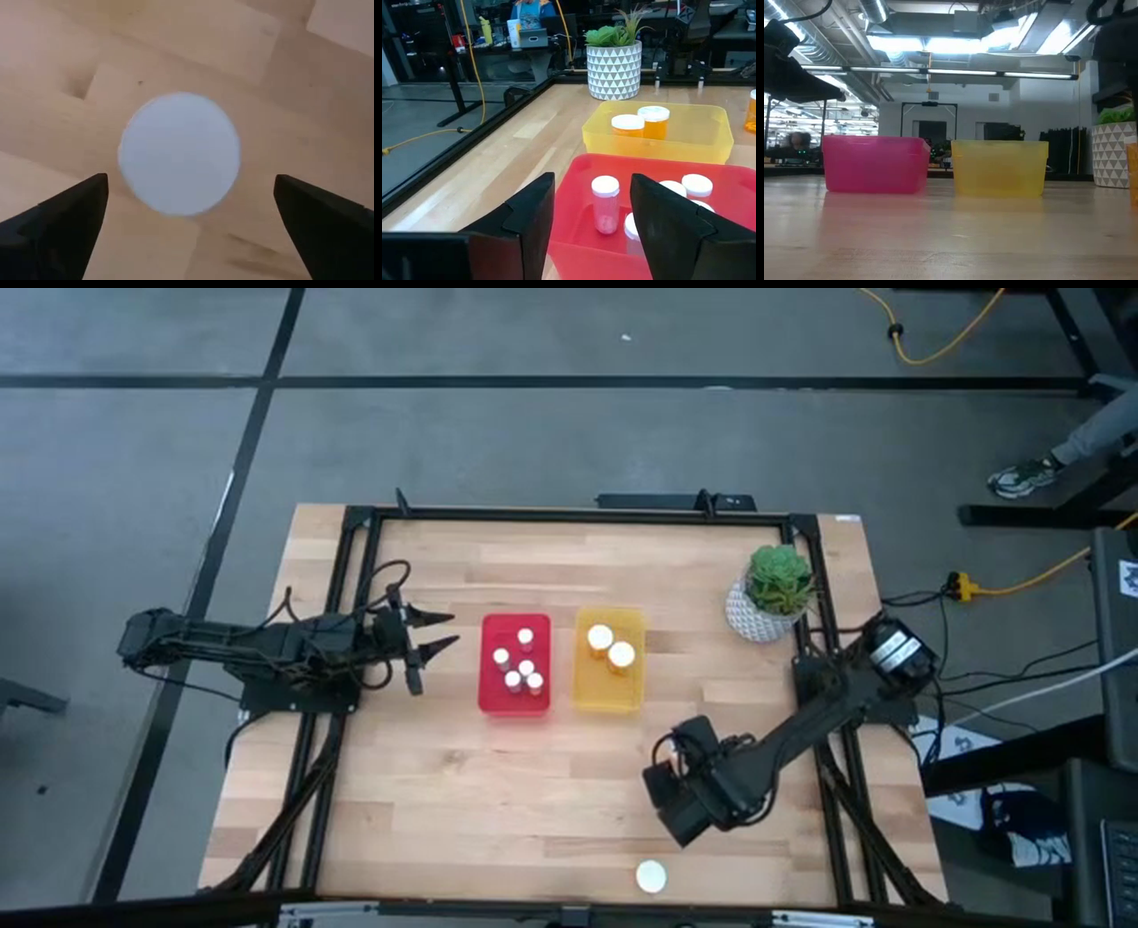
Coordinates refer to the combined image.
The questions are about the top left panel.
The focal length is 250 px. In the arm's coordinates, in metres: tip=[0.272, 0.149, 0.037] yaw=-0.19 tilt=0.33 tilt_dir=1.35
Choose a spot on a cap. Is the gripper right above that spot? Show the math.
Cap: at (179, 152)
Going straight down, the gripper lands at: (194, 183)
Gap right in the picture ≈ -0.007 m
Gap up in the picture ≈ 0.015 m
Picture right, in the arm's axes = (cos(yaw), sin(yaw)) = (cos(-0.19), sin(-0.19)) = (0.982, -0.189)
Picture up, in the arm's axes = (-sin(yaw), cos(yaw)) = (0.189, 0.982)
Move = gap right * picture right + gap up * picture up = -0.007 * (0.982, -0.189) + 0.015 * (0.189, 0.982) = (-0.004, 0.016) m
Goal = tip + move = (0.272, 0.149) + (-0.004, 0.016) = (0.268, 0.165) m
Length of the move = sqrt((-0.004)^2 + 0.016^2) = 0.016 m
Lined up (within 0.02 m)? 0.016 < 0.02, so yes
